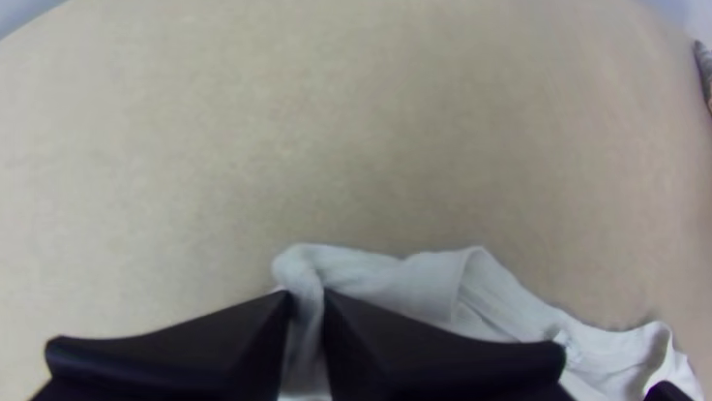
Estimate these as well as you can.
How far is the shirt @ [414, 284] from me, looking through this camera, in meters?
Maybe 0.120 meters.
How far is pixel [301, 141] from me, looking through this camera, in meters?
Maybe 0.139 meters.
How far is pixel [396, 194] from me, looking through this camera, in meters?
Maybe 0.138 meters.
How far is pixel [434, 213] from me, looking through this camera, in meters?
Maybe 0.138 meters.
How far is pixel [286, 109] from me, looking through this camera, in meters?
Maybe 0.142 meters.
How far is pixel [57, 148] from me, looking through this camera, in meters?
Maybe 0.124 meters.
